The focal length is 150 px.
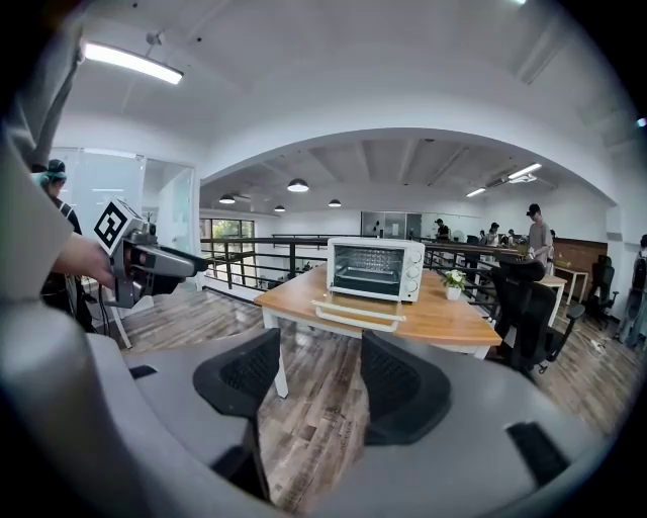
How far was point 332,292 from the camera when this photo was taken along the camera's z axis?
2.535 ft

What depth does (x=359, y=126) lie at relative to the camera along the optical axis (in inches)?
52.07

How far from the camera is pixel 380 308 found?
607 mm

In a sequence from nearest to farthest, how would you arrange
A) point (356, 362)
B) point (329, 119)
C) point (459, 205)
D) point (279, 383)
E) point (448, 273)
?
point (448, 273)
point (279, 383)
point (356, 362)
point (329, 119)
point (459, 205)

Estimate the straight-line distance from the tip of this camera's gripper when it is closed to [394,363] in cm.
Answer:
6.3

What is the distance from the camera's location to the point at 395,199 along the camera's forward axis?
536.4 centimetres

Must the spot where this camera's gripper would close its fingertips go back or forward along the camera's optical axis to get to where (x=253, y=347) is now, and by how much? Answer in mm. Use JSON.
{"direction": "back", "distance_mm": 43}

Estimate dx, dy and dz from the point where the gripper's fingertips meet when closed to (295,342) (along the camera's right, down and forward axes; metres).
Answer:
(-0.277, 0.833, 1.321)

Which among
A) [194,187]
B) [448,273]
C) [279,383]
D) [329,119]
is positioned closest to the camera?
[448,273]

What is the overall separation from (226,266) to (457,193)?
293.33 inches

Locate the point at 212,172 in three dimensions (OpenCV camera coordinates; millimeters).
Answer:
(-1997, -1508, 2195)

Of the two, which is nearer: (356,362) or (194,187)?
(356,362)

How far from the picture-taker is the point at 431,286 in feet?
2.736

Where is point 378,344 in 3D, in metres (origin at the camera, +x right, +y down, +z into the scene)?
(0.029, 0.047, 0.072)

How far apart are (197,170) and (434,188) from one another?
7122 millimetres

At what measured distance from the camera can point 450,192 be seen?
14.793 feet

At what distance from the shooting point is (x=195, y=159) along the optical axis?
81.80 inches

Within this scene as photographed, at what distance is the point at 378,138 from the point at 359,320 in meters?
1.895

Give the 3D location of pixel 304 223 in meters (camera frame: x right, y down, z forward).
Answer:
(-0.766, -1.352, 6.147)

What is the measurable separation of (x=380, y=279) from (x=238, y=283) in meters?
2.640

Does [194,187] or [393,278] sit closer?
[393,278]

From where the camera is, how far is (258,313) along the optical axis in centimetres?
192.4

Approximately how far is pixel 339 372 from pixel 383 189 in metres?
6.054

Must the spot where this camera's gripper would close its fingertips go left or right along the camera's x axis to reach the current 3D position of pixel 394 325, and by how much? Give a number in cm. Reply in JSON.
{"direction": "right", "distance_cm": 23.6}

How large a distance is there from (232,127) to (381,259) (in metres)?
3.156

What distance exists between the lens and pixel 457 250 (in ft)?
4.018

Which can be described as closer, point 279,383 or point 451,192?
point 279,383
